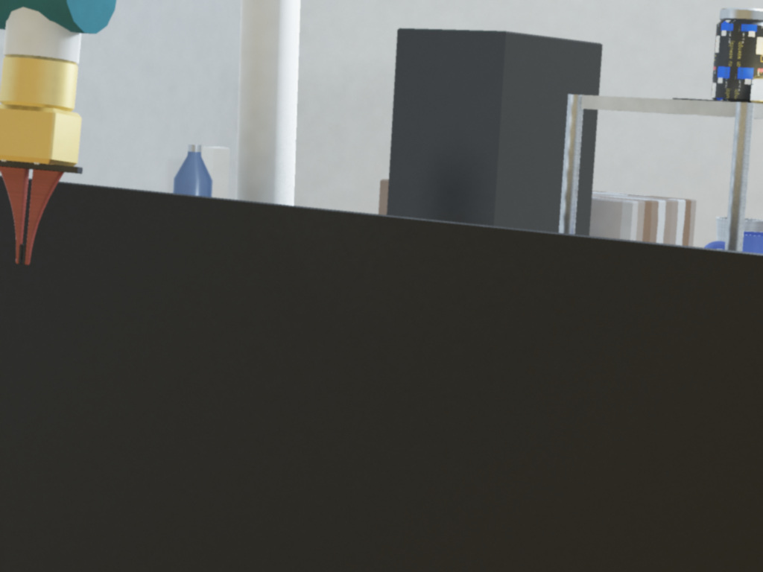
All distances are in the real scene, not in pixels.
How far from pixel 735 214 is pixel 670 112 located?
0.526 ft

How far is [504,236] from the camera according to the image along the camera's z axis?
64.66 inches

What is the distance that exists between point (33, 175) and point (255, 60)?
46.5cm

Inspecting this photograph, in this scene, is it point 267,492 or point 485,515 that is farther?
point 267,492

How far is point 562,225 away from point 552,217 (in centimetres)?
213.9

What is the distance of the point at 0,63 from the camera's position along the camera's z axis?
492.8cm

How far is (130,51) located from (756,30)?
3.603m

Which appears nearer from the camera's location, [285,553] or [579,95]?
[285,553]

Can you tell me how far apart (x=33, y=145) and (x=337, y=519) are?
0.497 m

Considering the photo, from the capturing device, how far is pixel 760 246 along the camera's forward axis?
2.094m

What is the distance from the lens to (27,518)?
2041 millimetres

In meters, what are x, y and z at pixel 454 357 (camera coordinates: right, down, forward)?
(0.071, 0.069, 1.682)

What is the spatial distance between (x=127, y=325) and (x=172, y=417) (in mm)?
119

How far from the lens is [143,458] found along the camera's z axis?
1.928 m

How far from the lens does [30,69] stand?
1.573 metres

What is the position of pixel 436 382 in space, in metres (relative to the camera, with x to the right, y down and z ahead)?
(0.054, 0.094, 1.696)

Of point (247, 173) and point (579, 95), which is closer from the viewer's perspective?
point (247, 173)

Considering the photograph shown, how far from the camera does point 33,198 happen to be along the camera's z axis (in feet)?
5.260

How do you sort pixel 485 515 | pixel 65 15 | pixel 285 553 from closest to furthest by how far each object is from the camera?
pixel 65 15 < pixel 485 515 < pixel 285 553

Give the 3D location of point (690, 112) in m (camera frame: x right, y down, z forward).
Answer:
(0.364, -0.205, 2.043)

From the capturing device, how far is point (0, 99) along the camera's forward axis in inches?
62.77

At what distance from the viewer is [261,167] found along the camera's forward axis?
201.8 cm

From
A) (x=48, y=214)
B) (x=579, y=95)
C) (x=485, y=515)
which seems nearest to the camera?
(x=485, y=515)
